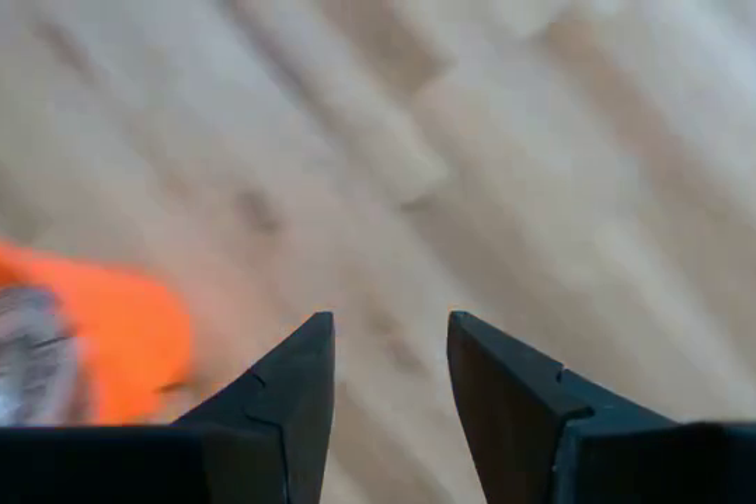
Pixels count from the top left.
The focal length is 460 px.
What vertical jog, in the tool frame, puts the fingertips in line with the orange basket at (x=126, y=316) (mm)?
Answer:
down 56
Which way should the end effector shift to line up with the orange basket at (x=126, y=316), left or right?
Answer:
left
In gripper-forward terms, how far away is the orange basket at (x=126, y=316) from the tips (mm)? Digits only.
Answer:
108
